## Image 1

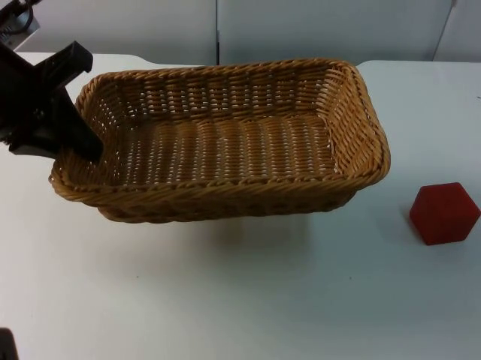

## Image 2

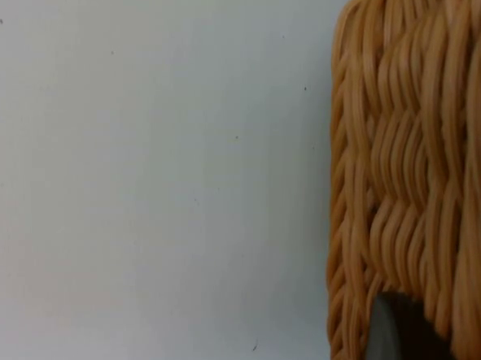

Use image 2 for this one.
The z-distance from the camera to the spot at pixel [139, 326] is 204 millimetres.
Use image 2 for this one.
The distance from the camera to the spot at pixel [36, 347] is 186 millimetres.
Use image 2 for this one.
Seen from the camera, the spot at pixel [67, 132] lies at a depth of 183 millimetres.
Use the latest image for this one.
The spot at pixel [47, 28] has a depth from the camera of 174 millimetres.
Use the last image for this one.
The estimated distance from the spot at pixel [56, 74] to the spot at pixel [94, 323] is 96 millimetres.
